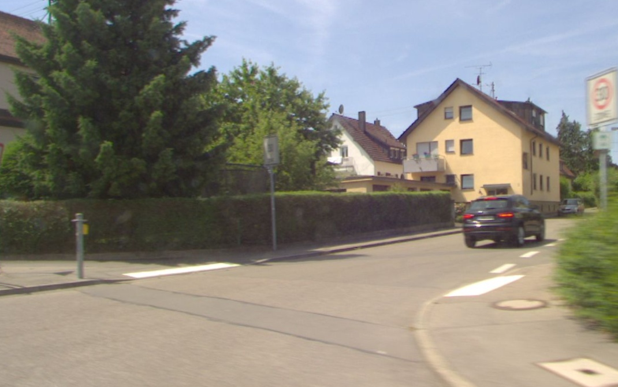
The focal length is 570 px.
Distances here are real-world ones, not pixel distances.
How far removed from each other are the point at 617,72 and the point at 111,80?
12901 millimetres

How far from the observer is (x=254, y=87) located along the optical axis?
2678cm

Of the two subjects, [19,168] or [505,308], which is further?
[19,168]

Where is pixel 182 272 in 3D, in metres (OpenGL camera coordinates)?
(-2.91, -1.78, -13.71)

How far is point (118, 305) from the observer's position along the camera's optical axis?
931 cm

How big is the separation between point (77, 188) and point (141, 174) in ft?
5.62

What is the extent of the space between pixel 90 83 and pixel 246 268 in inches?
267

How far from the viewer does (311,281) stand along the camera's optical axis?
11098 millimetres

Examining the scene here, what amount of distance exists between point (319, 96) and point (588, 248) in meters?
22.1

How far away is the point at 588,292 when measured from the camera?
5.90 metres

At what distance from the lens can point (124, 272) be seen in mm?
13374

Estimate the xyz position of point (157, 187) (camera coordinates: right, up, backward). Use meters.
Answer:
(-4.33, 0.16, -17.34)

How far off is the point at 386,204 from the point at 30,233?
13.0m

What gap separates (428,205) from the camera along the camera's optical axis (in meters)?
27.5

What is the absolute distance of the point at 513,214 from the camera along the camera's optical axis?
53.5ft

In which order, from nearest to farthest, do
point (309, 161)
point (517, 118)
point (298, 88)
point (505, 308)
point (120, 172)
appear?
point (505, 308) → point (120, 172) → point (298, 88) → point (309, 161) → point (517, 118)

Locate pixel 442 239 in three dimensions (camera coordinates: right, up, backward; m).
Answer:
(5.56, -1.81, -23.05)

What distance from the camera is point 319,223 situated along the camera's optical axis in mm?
19961

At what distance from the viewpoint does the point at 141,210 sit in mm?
16473

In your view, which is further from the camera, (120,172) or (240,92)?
(240,92)

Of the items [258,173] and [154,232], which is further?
[258,173]

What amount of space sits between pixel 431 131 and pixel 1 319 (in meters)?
41.2

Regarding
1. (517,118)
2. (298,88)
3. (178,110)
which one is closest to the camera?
(178,110)
